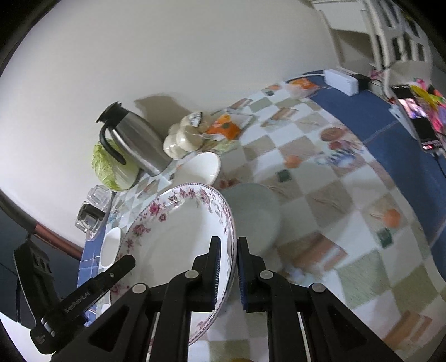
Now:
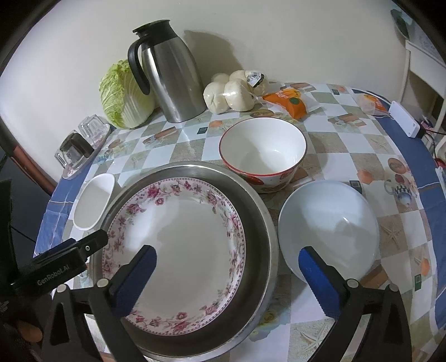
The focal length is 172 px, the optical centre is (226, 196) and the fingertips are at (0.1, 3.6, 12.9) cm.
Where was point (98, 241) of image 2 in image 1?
[121, 267]
